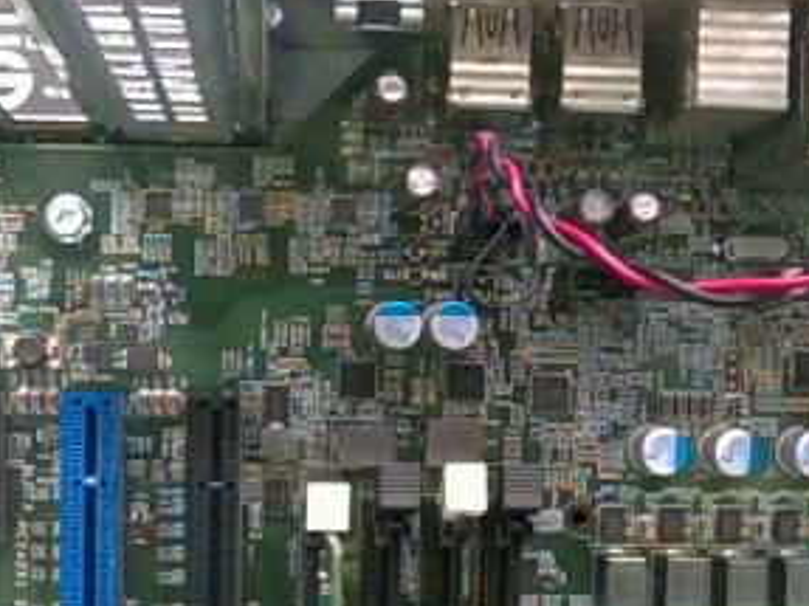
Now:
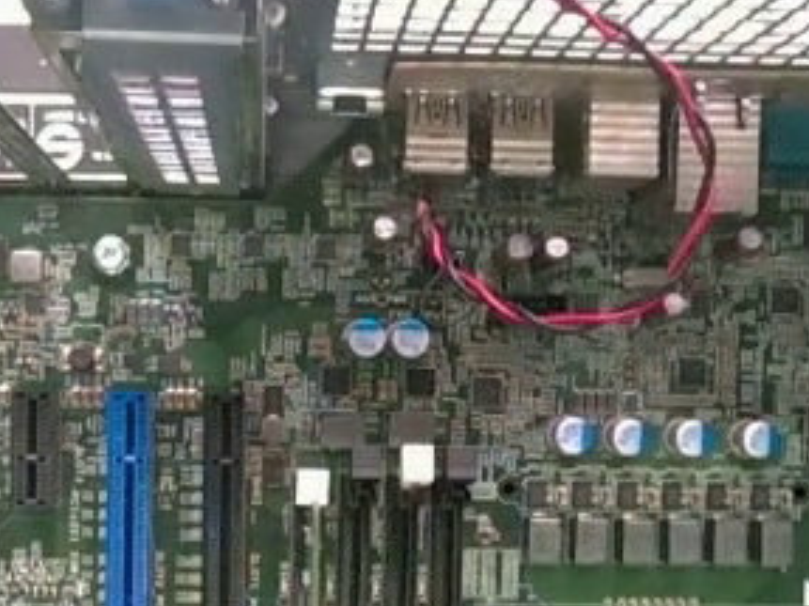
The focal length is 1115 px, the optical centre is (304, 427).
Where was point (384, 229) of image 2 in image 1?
[421, 183]
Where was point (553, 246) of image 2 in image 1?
[640, 205]
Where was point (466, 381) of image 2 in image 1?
[523, 381]
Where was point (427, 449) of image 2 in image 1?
[476, 467]
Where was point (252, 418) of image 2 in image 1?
[249, 428]
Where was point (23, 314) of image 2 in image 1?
out of view
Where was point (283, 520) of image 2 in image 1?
[289, 558]
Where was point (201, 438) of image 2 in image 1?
[184, 453]
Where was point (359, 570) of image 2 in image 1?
out of view
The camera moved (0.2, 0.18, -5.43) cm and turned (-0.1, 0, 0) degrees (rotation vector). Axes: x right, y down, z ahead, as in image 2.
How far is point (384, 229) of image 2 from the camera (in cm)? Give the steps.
In image 1: (421, 183)
Lens distortion: small
Corrected for the turn = (421, 183) rotated by (0.1, 0, 0) degrees = (421, 181)
Disparity in y = 181 - 229 = -48 px
Pixels from centre = 181 - 427 = -246 px
Depth = (focal length * move down - pixels from centre * move ahead) / disparity = (1115 * 0.18 - (-246) * (-5.43)) / (-48) = (200.7 - 1335.78) / (-48) = -1135.08 / (-48) = 23.6 cm
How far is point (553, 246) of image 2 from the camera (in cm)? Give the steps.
In image 1: (640, 205)
Lens distortion: small
Corrected for the turn = (640, 205) rotated by (0.1, 0, 0) degrees = (640, 203)
Disparity in x = 640 - 553 = 87 px
Pixels from centre = 640 - 304 = 336 px
Depth = (focal length * move right - pixels from centre * move ahead) / disparity = (1115 * 0.2 - 336 * (-5.43)) / 87 = (223 - (-1824.48)) / 87 = 2047.48 / 87 = 23.5 cm
